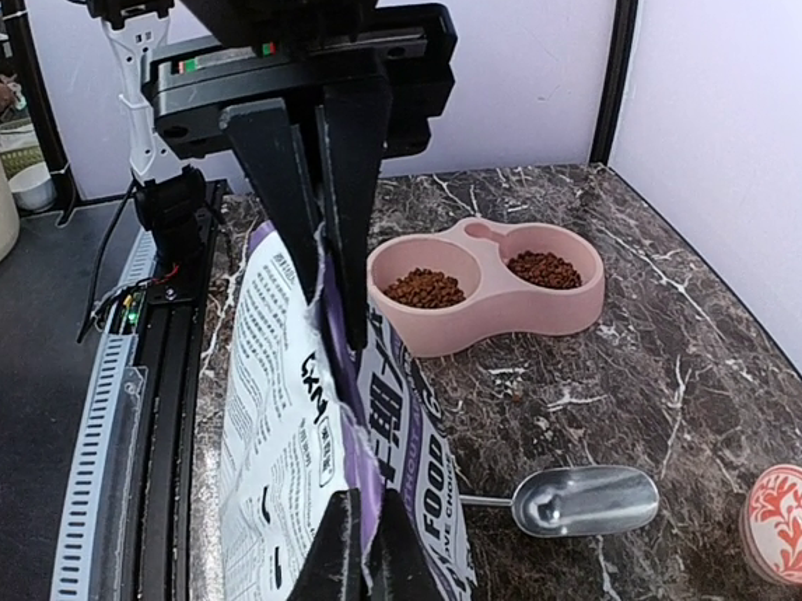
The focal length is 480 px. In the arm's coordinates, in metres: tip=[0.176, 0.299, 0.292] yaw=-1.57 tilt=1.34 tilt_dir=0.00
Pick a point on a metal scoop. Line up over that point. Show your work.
Metal scoop: at (595, 499)
Going straight down, the gripper lands at: (364, 510)
Error right in the image ~ 0.177 m
Error up in the image ~ 0.090 m
Image right, in the arm's axes = (cos(yaw), sin(yaw)) = (cos(-1.57), sin(-1.57)) = (0.001, -1.000)
Image up, in the arm's axes = (-sin(yaw), cos(yaw)) = (1.000, 0.001)
Move = error right * image right + error up * image up = 0.177 * (0.001, -1.000) + 0.090 * (1.000, 0.001) = (0.090, -0.177) m
Target = tip + move = (0.176, 0.299) + (0.090, -0.177) = (0.266, 0.122) m
Distance to move = sqrt(0.090**2 + (-0.177)**2) = 0.199 m
Lined up before the move (within 0.02 m)? 0.199 >= 0.02, so no
